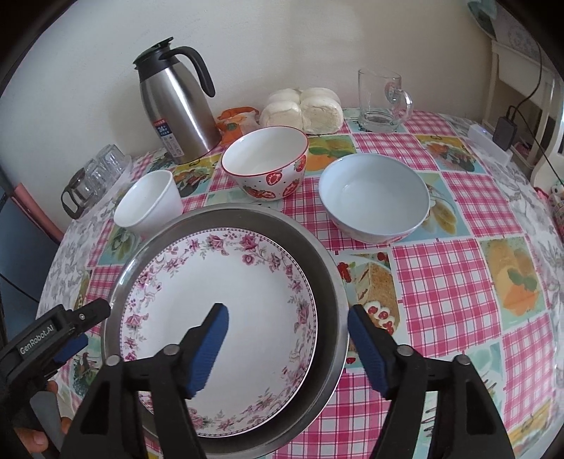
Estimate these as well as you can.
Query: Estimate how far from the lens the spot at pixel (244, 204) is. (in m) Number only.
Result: 0.213
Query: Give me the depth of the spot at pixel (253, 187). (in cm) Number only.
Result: 24.7
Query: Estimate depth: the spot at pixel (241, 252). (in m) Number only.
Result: 0.200
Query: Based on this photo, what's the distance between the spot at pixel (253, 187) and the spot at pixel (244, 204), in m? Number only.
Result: 0.044
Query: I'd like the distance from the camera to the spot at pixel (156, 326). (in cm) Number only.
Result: 17.6
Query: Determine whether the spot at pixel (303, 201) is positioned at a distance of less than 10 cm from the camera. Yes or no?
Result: No
